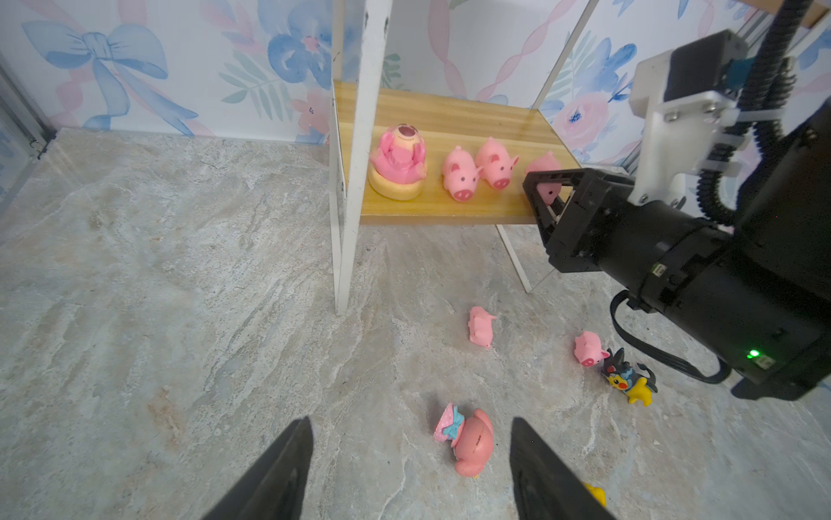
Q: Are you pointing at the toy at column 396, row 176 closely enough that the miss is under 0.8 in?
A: no
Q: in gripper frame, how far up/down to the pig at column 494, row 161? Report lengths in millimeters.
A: It's 45 mm up.
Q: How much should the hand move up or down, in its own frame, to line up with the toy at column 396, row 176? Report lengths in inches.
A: Shift 1.6 in up.
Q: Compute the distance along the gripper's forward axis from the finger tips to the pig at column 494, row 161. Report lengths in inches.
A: The pig at column 494, row 161 is 9.0 in ahead.
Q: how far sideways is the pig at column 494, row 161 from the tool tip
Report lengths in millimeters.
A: Something like 82 mm right.
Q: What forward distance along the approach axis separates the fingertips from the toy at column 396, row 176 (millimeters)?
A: About 176 mm along the axis.
